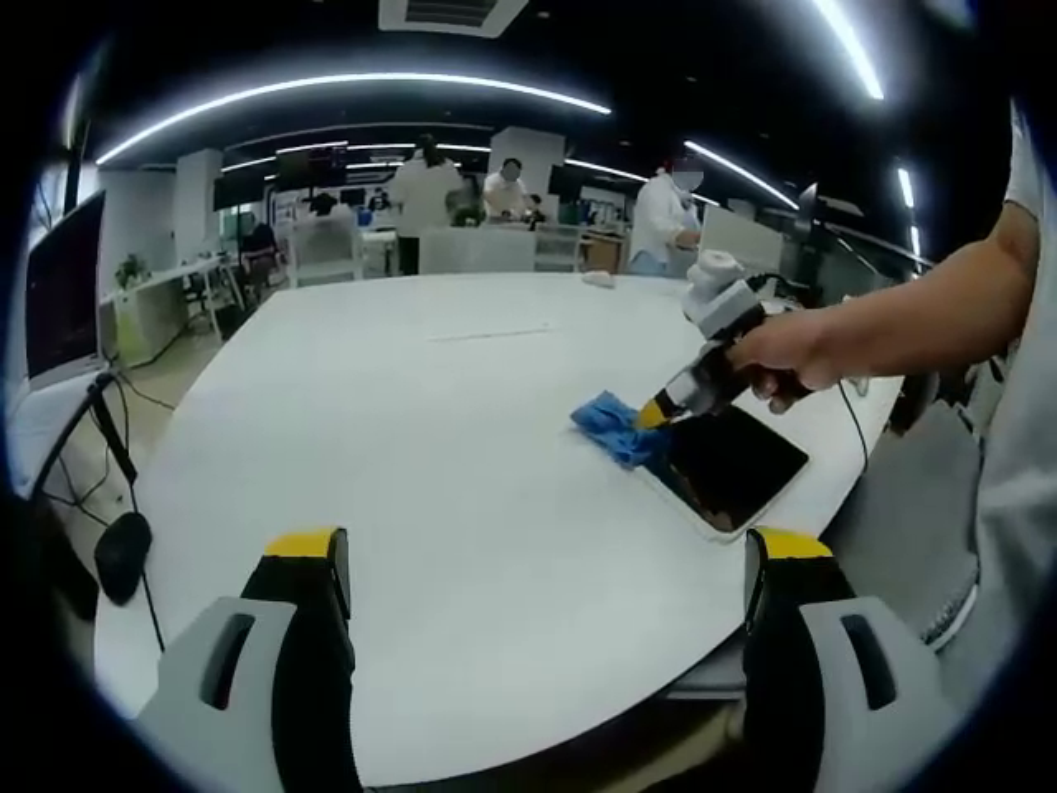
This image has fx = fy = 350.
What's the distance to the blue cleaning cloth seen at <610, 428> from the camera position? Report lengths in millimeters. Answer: About 388 millimeters
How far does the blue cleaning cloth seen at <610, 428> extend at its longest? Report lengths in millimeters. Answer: About 109 millimeters
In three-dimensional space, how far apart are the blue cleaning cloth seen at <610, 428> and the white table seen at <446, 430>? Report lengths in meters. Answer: About 0.192 meters
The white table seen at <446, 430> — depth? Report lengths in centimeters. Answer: About 41.0 centimeters
